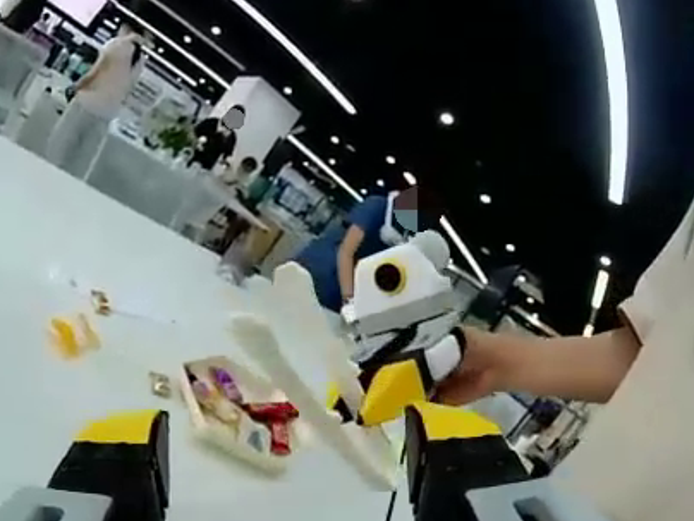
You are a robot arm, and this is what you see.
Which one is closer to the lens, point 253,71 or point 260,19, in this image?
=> Measured from the camera, the closer of point 253,71 and point 260,19 is point 260,19.
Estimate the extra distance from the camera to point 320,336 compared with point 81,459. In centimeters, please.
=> The difference in camera distance, point 320,336 minus point 81,459, is 10.3cm.
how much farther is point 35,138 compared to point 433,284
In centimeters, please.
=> With point 433,284 set to zero depth, point 35,138 sits at 138.3cm.
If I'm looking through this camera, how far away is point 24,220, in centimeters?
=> The depth of point 24,220 is 44.7cm.
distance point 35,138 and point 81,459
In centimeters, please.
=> distance from point 35,138 to point 81,459 is roughly 268.4cm
